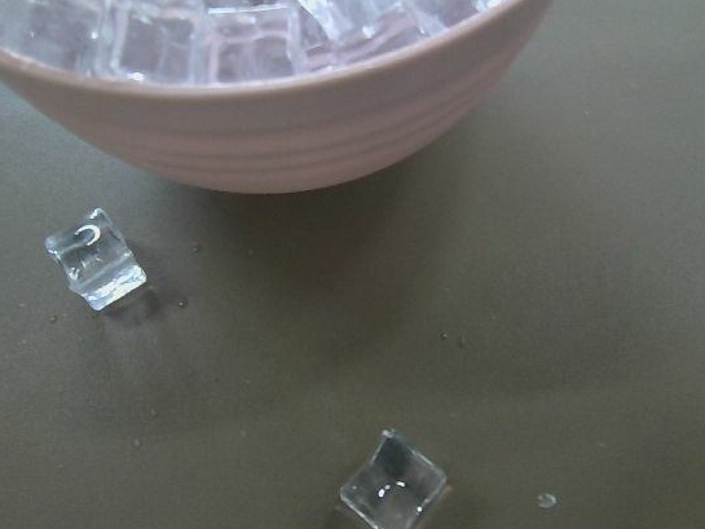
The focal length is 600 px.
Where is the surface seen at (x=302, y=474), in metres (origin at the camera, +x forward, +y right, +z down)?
(0.179, -0.015, 0.063)

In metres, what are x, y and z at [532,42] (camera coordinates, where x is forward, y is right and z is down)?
(0.253, 0.075, -0.093)

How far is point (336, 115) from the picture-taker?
130 millimetres

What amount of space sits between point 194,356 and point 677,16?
241 millimetres

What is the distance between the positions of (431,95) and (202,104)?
2.05 inches

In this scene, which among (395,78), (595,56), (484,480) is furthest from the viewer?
(595,56)

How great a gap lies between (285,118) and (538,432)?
0.12m

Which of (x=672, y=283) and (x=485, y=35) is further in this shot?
(x=672, y=283)

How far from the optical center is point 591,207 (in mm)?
217

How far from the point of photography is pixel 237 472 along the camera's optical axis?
18.0 centimetres

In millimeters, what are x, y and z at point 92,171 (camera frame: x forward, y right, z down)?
(232, -100, -36)

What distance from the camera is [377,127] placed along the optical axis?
0.14 meters

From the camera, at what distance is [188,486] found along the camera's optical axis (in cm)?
17.9

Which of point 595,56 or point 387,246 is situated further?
point 595,56

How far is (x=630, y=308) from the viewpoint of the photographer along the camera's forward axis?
199mm

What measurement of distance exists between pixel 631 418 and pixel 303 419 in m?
0.10

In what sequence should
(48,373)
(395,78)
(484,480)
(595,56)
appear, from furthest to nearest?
(595,56) > (48,373) > (484,480) > (395,78)

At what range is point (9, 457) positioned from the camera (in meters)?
0.18

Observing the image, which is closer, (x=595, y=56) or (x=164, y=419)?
(x=164, y=419)

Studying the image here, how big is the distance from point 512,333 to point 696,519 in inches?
2.90

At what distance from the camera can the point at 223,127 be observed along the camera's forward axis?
5.00 inches

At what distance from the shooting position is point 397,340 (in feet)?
0.65

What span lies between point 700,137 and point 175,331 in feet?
0.68
